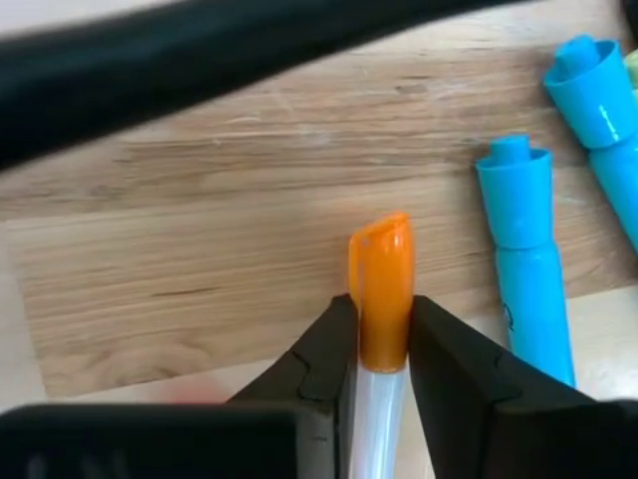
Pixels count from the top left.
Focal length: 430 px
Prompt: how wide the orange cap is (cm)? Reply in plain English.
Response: The orange cap has a width of 1.5 centimetres.

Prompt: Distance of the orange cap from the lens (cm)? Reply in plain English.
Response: In this image, the depth of the orange cap is roughly 9.5 centimetres.

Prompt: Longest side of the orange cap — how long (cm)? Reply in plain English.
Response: The maximum extent of the orange cap is roughly 3.6 centimetres.

